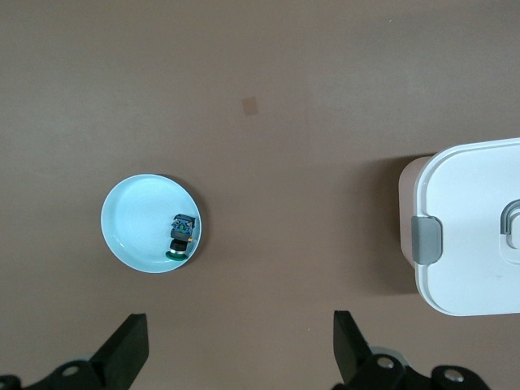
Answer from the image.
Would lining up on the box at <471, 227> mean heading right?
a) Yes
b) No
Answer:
a) Yes
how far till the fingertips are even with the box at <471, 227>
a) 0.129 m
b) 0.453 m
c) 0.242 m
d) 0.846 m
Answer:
c) 0.242 m
